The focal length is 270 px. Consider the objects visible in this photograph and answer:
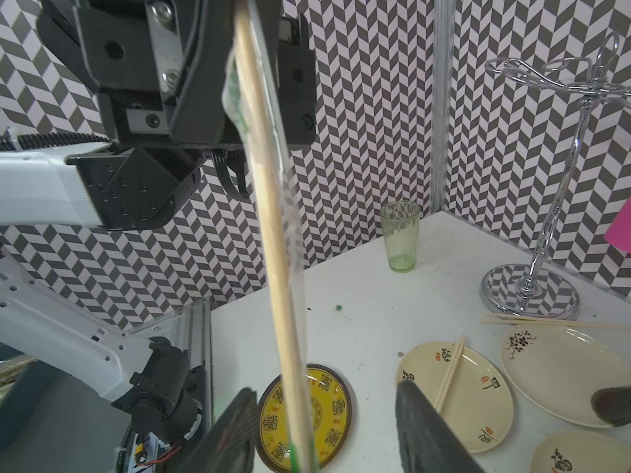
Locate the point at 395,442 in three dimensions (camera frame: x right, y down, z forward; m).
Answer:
(0.108, 0.262, 0.350)

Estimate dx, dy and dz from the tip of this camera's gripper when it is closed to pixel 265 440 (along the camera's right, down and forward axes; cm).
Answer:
(-7.3, 22.4, 28.0)

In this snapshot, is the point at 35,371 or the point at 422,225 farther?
the point at 422,225

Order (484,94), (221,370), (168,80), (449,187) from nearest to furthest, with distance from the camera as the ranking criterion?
(168,80) < (221,370) < (484,94) < (449,187)

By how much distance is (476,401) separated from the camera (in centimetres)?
37.5

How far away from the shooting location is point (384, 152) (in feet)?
2.281

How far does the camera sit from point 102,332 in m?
0.318

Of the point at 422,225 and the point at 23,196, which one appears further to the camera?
the point at 422,225

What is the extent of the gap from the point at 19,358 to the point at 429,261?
924 mm

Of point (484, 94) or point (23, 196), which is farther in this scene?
point (484, 94)

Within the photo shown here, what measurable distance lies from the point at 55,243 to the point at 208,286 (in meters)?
0.308

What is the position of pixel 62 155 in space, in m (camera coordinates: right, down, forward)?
(-0.195, -0.058, 0.203)

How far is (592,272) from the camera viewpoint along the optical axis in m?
0.500

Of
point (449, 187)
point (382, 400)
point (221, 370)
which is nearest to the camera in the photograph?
point (382, 400)

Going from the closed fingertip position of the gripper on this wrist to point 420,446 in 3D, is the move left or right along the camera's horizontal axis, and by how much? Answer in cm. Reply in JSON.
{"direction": "right", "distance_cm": 2.9}

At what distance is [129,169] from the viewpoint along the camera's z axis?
193 mm

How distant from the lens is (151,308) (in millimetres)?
635

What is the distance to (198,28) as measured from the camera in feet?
0.308

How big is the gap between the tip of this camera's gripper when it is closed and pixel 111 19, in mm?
150

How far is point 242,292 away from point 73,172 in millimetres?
546

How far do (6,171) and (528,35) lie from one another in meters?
0.735

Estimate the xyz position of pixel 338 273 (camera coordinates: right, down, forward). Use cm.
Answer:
(6.0, 8.9, 66.8)

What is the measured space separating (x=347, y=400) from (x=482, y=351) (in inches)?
9.48

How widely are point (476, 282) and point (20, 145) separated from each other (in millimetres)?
694

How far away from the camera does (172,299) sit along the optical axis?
25.45 inches

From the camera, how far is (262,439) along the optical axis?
1.228 feet

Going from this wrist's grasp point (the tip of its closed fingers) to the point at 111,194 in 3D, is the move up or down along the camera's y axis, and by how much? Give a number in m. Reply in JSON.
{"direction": "up", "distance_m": 0.084}
